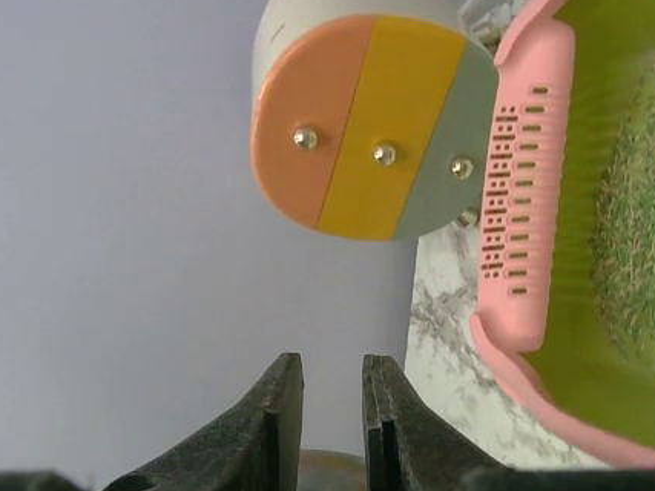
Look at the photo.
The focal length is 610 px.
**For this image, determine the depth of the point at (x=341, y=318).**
32.5 in

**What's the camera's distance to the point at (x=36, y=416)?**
29.5 in

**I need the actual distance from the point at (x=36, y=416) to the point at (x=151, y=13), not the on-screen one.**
20.2 in

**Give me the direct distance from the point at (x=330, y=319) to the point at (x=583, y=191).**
17.3 in

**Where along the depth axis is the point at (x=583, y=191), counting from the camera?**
17.8 in

